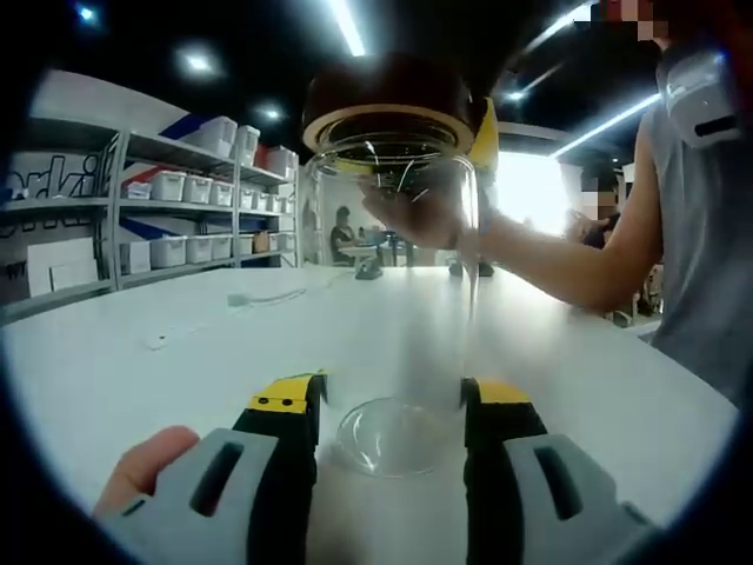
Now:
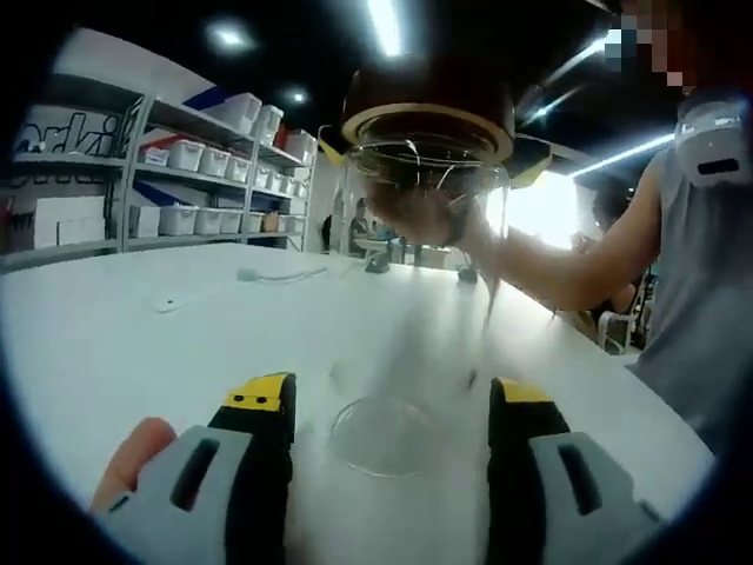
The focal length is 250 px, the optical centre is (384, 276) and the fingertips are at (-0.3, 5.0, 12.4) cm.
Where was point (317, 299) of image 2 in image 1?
[309, 316]
